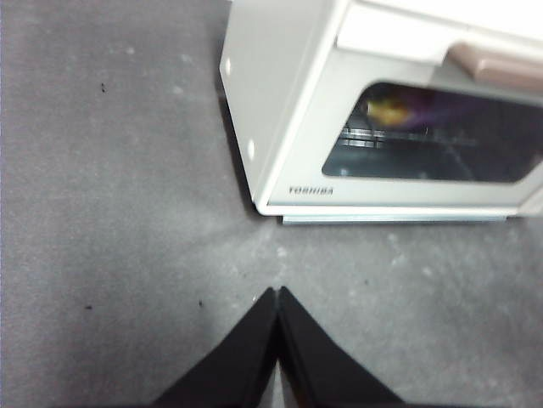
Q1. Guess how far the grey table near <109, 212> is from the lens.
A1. Looks like 312 mm.

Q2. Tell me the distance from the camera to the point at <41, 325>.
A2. The point at <41, 325> sits about 243 mm away.

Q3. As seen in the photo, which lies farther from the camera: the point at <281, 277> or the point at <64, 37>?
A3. The point at <64, 37>, it's more distant.

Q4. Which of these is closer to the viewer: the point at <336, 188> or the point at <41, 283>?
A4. The point at <41, 283> is closest.

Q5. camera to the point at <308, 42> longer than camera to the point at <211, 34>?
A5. No.

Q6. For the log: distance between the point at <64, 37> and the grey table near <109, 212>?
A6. 270 mm or so.

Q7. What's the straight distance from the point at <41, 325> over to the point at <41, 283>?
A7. About 30 mm.

